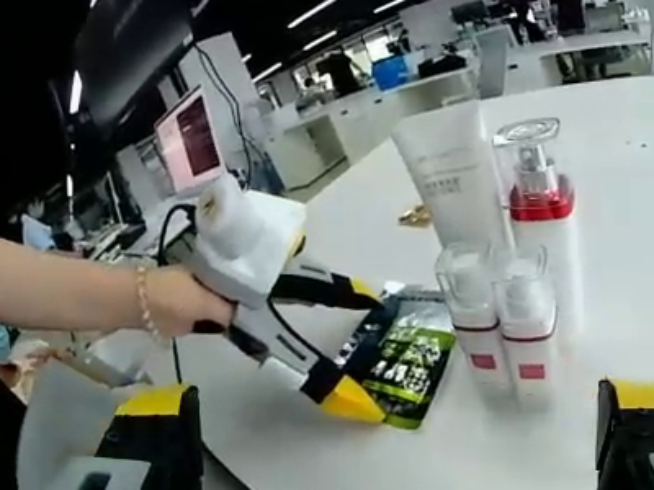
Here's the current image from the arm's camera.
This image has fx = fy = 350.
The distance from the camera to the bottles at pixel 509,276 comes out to 6 in.
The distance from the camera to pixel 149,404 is 4 in.
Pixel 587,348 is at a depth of 8 in.
